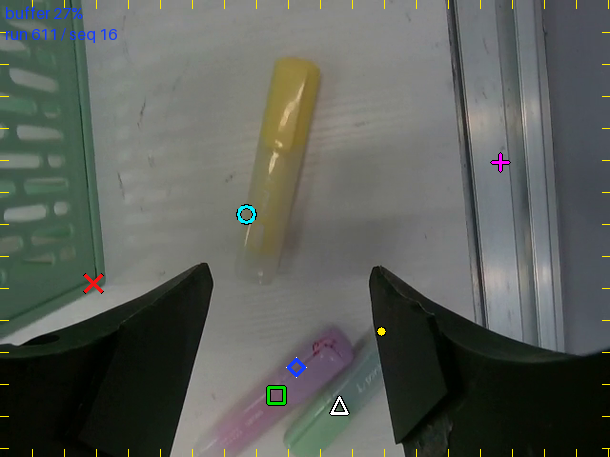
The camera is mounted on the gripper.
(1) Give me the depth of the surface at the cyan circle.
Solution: 20.6 cm.
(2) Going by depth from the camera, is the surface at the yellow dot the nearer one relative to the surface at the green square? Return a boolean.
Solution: True
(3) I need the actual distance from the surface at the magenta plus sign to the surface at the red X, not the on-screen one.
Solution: 23.8 cm.
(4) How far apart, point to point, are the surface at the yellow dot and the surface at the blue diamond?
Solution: 9.6 cm.
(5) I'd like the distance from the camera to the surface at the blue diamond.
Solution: 21.1 cm.
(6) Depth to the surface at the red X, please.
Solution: 21.3 cm.
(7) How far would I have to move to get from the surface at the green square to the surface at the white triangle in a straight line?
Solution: 3.6 cm.
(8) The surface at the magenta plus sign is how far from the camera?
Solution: 20.2 cm.
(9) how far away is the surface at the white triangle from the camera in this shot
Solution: 21.2 cm.
